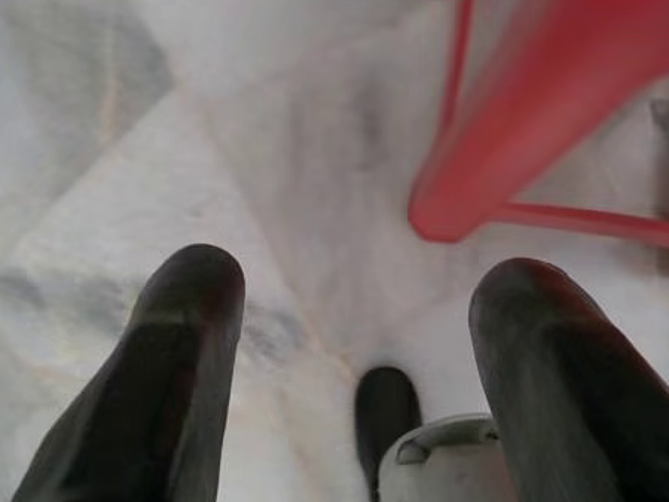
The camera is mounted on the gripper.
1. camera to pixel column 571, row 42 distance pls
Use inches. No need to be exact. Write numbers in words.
eleven inches
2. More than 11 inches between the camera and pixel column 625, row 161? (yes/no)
yes
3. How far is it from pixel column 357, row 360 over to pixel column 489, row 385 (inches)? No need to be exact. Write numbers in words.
twenty-two inches
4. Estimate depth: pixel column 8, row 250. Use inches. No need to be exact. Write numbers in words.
twenty-seven inches
